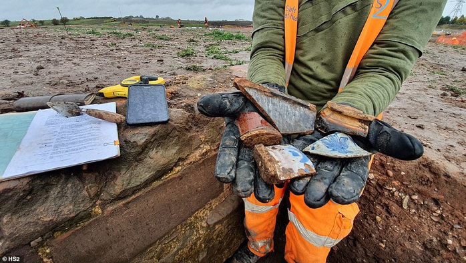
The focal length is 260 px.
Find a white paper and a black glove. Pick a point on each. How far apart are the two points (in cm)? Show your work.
White paper: at (64, 142), depth ~ 48.3 cm
Black glove: at (350, 169), depth ~ 40.9 cm
Offset in the image plane ~ 50.1 cm
Depth offset = 48.3 - 40.9 = 7.4 cm
Straight-line distance = sqrt(offset in the image plane**2 + depth offset**2) = sqrt(50.1**2 + 7.4**2) = 50.6 cm
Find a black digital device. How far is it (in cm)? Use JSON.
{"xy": [146, 104], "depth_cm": 58.9}
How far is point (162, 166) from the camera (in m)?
0.563
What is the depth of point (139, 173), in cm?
53.5
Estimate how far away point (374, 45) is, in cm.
53.7
